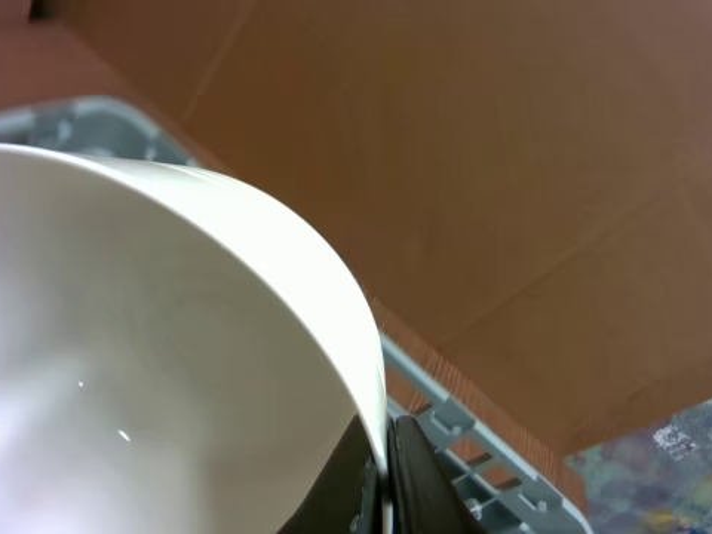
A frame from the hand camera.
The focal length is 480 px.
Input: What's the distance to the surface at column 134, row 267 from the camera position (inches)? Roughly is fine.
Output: 5
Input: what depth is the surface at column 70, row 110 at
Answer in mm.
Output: 314
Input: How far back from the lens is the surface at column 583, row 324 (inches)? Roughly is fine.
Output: 19
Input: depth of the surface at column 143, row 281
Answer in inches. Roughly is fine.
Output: 5
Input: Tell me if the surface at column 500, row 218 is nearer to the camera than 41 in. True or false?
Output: true
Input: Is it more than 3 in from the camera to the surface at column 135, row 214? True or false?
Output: true
